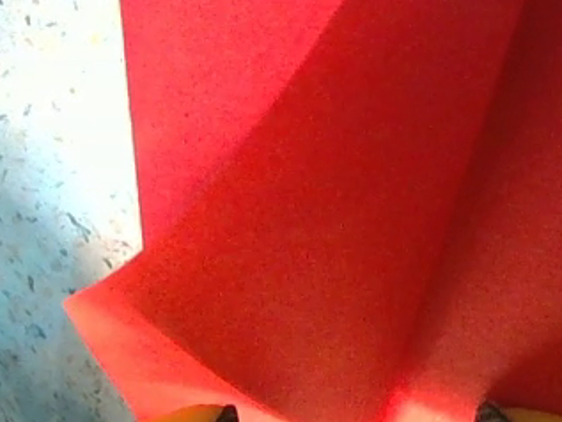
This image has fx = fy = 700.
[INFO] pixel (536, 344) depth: 8.1 centimetres
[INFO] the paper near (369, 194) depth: 8.0 centimetres
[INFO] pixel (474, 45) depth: 7.0 centimetres
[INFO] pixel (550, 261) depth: 7.6 centimetres
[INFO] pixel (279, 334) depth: 9.4 centimetres
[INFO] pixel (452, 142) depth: 7.6 centimetres
